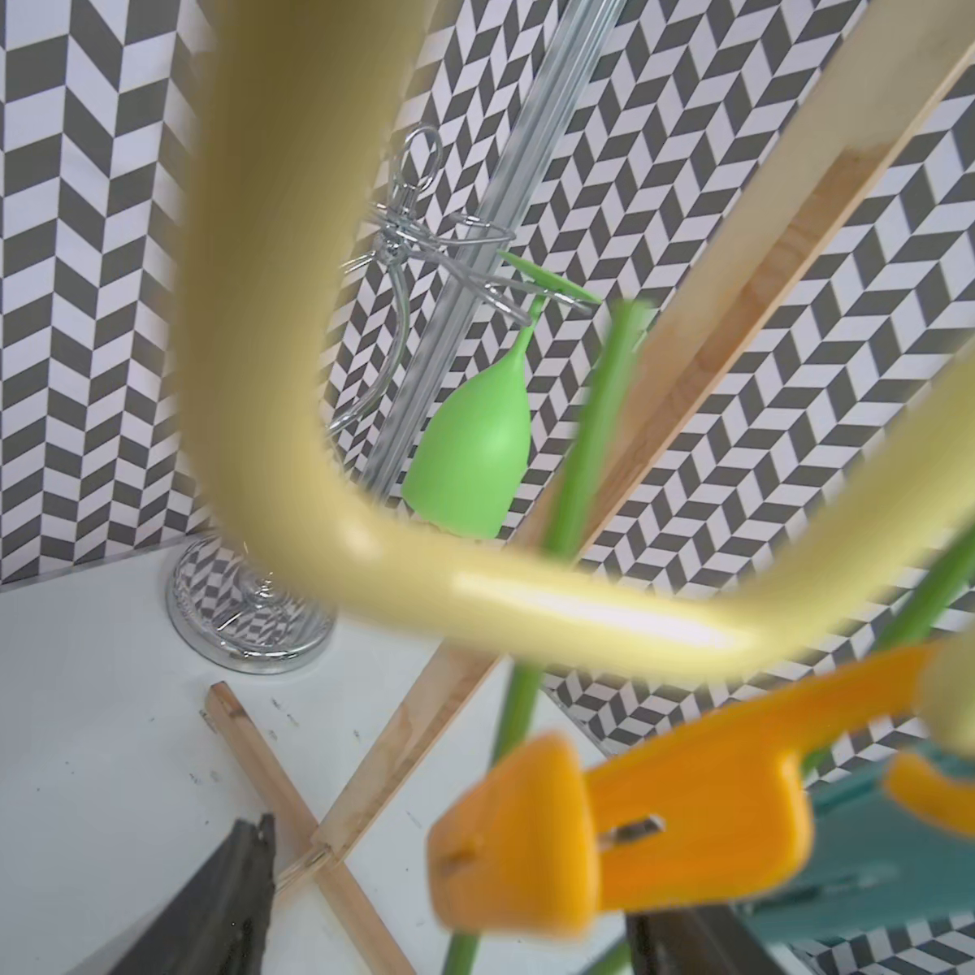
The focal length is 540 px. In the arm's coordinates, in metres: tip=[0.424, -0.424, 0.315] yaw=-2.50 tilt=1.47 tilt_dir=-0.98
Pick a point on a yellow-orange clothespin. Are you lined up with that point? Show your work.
Yellow-orange clothespin: at (647, 827)
Going straight down, the gripper lands: below the picture
Gap right in the picture: about 0.014 m
Gap up in the picture: about -0.015 m, after correcting for the viewing angle (in raw pixels, the point is above the landing spot)
Picture right, in the arm's axes = (cos(yaw), sin(yaw)) = (cos(-2.50), sin(-2.50)) = (-0.801, -0.598)
Picture up, in the arm's axes = (-sin(yaw), cos(yaw)) = (0.598, -0.801)
Move = gap right * picture right + gap up * picture up = 0.014 * (-0.801, -0.598) + (-0.015) * (0.598, -0.801) = (-0.020, 0.004) m
Goal = tip + move = (0.424, -0.424) + (-0.020, 0.004) = (0.404, -0.420) m
Distance to move = sqrt((-0.020)^2 + 0.004^2) = 0.02040 m
Lined up (within 0.02 m)? 0.02040 >= 0.02, so no
